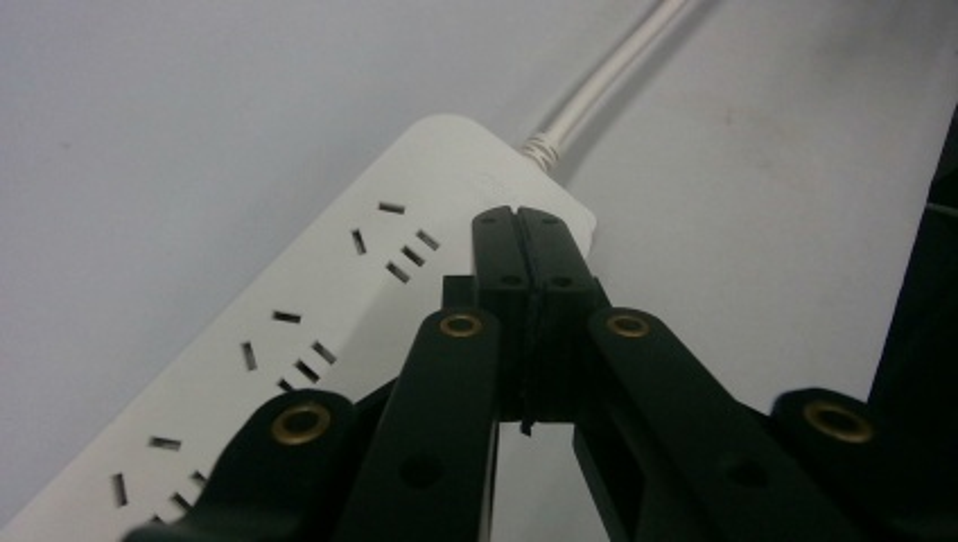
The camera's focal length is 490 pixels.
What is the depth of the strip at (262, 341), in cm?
12.9
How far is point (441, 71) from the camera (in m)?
0.195
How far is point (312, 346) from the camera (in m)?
0.132
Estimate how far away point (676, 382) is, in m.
0.064
